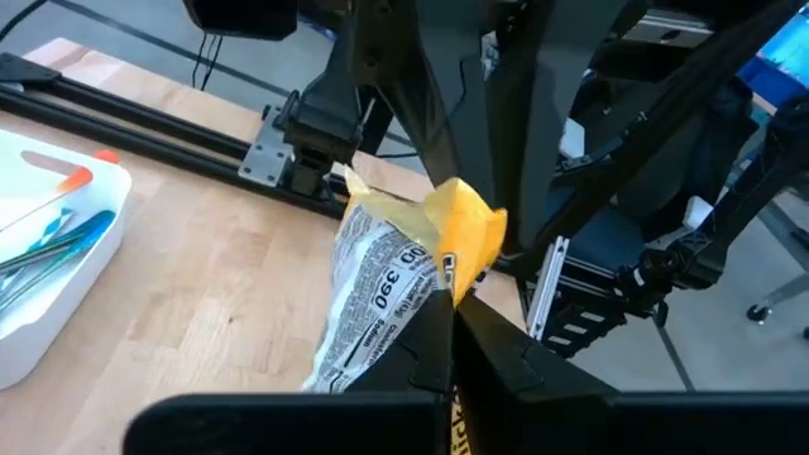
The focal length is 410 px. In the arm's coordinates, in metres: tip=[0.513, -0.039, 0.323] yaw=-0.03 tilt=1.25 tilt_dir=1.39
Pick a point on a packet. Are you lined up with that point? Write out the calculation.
Packet: pixel (417, 248)
Where the gripper would land if it went straight down: (445, 303)
Gap right in the picture ≈ -0.009 m
Gap up in the picture ≈ 0.015 m
Picture right, in the arm's axes = (cos(yaw), sin(yaw)) = (cos(-0.03), sin(-0.03)) = (1.000, -0.030)
Picture up, in the arm's axes = (-sin(yaw), cos(yaw)) = (0.030, 1.000)
Move = gap right × picture right + gap up × picture up = -0.009 × (1.000, -0.030) + 0.015 × (0.030, 1.000) = (-0.009, 0.015) m
New position = tip + move = (0.513, -0.039) + (-0.009, 0.015) = (0.504, -0.024) m
Length of the move = √((-0.009)² + 0.015²) = 0.017 m
Lined up (within 0.02 m)? 0.017 < 0.02, so yes
